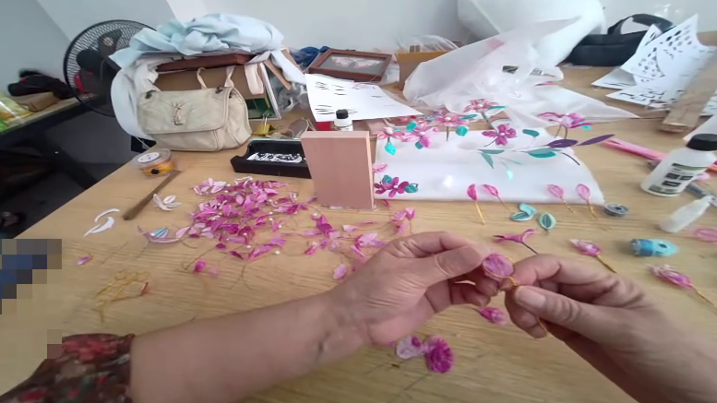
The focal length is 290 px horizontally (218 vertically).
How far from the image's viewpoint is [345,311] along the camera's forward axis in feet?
0.68

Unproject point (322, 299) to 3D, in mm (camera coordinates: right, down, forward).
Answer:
(-27, 89, 215)

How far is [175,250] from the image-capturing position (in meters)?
0.37

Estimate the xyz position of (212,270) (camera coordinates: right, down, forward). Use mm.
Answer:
(-177, 110, 346)

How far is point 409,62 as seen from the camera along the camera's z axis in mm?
703

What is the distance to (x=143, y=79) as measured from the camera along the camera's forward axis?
50.6 centimetres

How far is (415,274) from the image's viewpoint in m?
0.21

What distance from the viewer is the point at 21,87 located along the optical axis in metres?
0.98

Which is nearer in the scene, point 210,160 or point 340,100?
point 210,160

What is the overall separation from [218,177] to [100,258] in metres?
0.23

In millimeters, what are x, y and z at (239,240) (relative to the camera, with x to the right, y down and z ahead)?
(-157, 68, 376)

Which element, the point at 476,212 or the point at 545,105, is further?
the point at 545,105

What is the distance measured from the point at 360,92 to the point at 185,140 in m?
0.45

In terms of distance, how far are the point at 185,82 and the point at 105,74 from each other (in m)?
0.54

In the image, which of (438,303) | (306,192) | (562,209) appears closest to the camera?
(438,303)

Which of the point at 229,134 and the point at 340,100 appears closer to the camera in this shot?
the point at 229,134

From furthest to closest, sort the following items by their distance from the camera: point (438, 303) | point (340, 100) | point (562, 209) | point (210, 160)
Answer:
point (340, 100), point (210, 160), point (562, 209), point (438, 303)

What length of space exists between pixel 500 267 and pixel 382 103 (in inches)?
22.36

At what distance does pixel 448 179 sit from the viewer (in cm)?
41.9

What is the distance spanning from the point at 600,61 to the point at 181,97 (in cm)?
102.6

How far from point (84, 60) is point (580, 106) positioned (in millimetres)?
1359

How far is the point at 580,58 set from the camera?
0.79 meters

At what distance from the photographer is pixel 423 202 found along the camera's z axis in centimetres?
41.2
